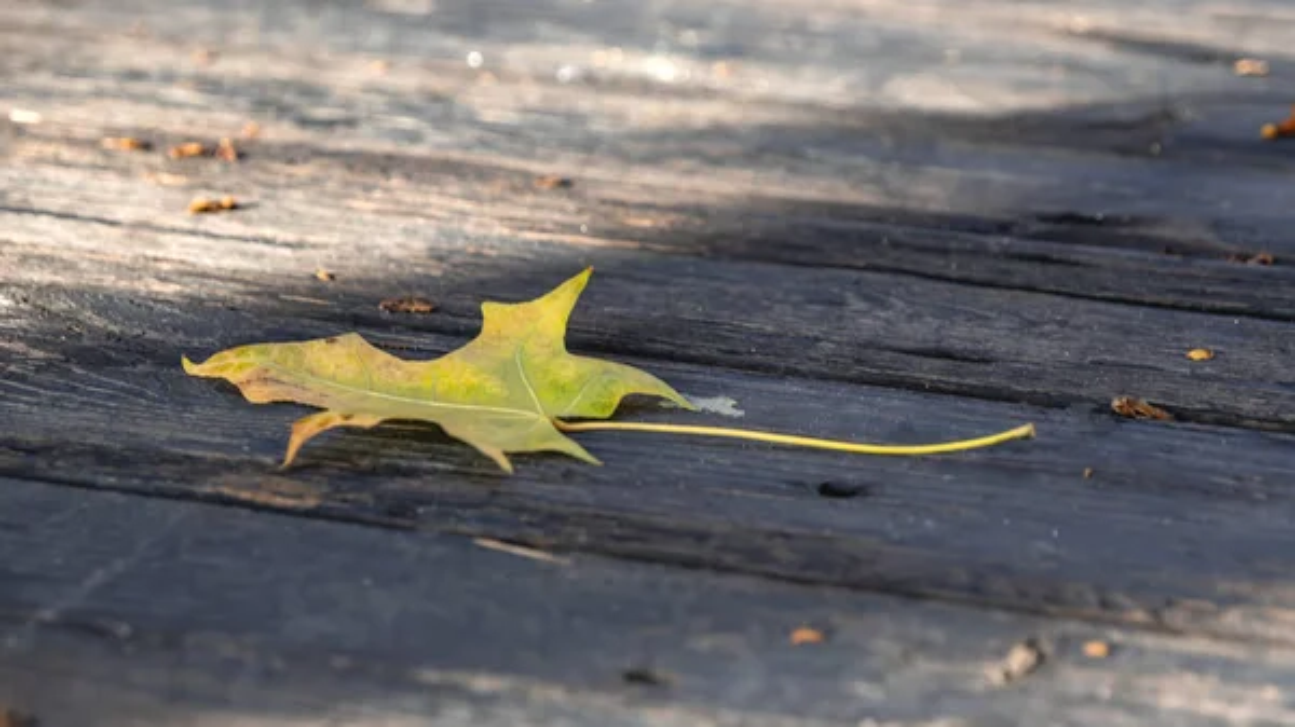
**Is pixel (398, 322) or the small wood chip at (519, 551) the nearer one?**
small wood chip at (519, 551)

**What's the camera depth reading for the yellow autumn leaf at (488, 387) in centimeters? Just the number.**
48.8

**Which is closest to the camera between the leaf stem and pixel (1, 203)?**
leaf stem

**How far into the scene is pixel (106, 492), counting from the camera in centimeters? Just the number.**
45.7

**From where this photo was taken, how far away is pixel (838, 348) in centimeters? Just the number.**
55.1

